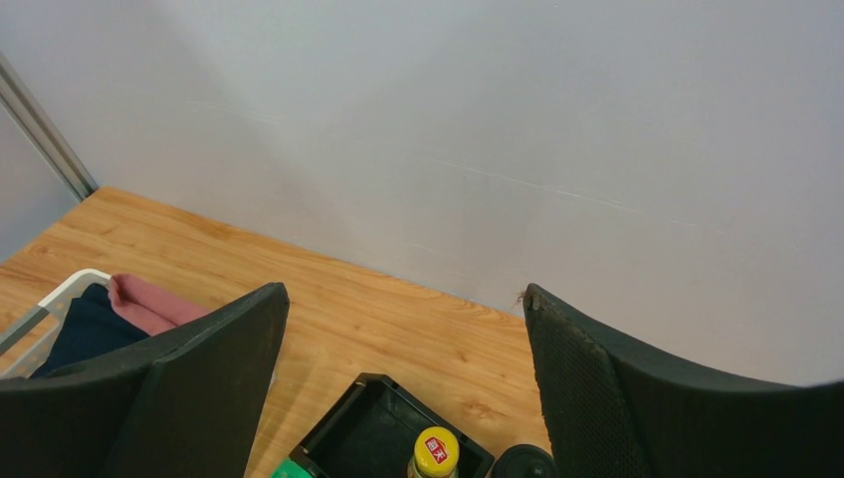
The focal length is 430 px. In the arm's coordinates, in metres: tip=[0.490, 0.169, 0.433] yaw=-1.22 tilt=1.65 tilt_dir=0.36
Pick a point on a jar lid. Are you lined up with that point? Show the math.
Jar lid: pixel (438, 447)
Where the gripper would land, going straight down: below the picture
Gap right in the picture ≈ 0.029 m
Gap up in the picture ≈ 0.020 m
Picture right, in the arm's axes = (cos(yaw), sin(yaw)) = (cos(-1.22), sin(-1.22)) = (0.344, -0.939)
Picture up, in the arm's axes = (-sin(yaw), cos(yaw)) = (0.939, 0.344)
Move = gap right × picture right + gap up × picture up = 0.029 × (0.344, -0.939) + 0.020 × (0.939, 0.344) = (0.029, -0.020) m
New position = tip + move = (0.490, 0.169) + (0.029, -0.020) = (0.519, 0.149) m
Length of the move = √(0.029² + (-0.020)²) = 0.035 m
Lined up (within 0.02 m)? 0.035 ≥ 0.02, so no
